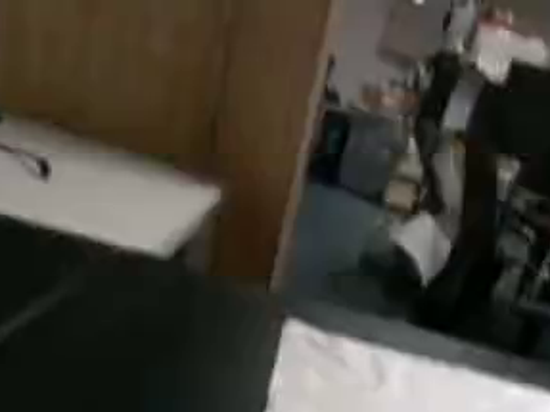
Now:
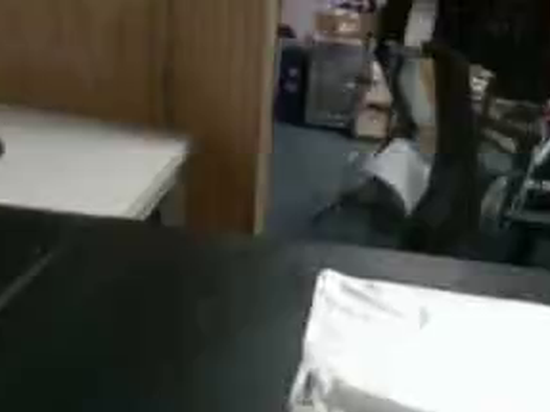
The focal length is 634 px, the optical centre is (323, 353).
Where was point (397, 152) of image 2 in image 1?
[422, 225]
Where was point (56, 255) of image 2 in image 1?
[84, 280]
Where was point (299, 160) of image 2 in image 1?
[326, 219]
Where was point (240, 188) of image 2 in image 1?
[264, 240]
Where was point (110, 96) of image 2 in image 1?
[156, 136]
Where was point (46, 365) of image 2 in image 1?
[59, 381]
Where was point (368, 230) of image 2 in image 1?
[381, 297]
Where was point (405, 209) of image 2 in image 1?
[421, 281]
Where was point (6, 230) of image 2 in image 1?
[41, 250]
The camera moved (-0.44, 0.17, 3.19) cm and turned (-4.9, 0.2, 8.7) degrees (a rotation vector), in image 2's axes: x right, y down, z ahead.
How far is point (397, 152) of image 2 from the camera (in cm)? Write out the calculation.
Match in image 1: (422, 225)
Lens distortion: small
With the camera's turn undone = (422, 225) rotated by (4.9, -0.2, -8.7) degrees = (397, 154)
Shift in y = 154 - 152 = 2 px, too small to triangulate
Depth ≈ 354.8 cm
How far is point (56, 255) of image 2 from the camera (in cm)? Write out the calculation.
Match in image 1: (84, 280)
Lens distortion: small
With the camera's turn undone = (84, 280) rotated by (4.9, -0.2, -8.7) degrees = (66, 262)
Shift in x = 66 - 56 = 10 px
Pixels from centre = 66 - 323 = -257 px
Depth = (focal length × move right - pixels from centre × move ahead) / shift = (634 × (-0.44) - (-257) × 3.19) / 10 = (-278.96 - (-819.83)) / 10 = 540.87 / 10 = 54.1 cm
